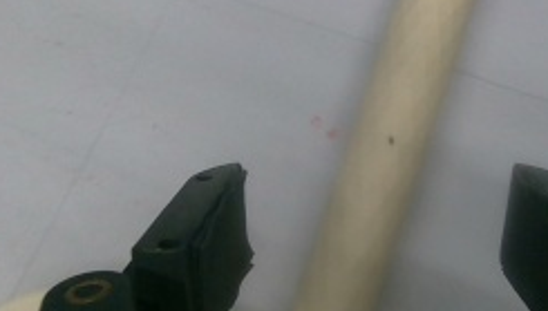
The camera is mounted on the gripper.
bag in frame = False
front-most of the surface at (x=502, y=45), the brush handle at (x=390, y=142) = The brush handle at (x=390, y=142)
